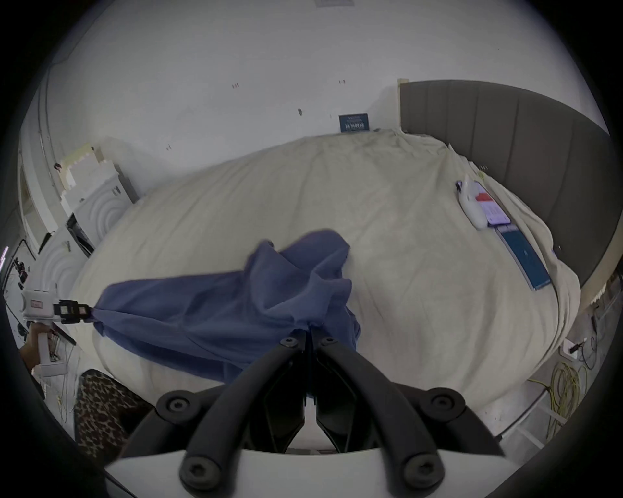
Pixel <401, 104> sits 72.7 cm from the camera.
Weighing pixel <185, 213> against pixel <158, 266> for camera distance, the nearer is pixel <158, 266>.
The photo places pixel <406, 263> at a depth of 24.2 cm.
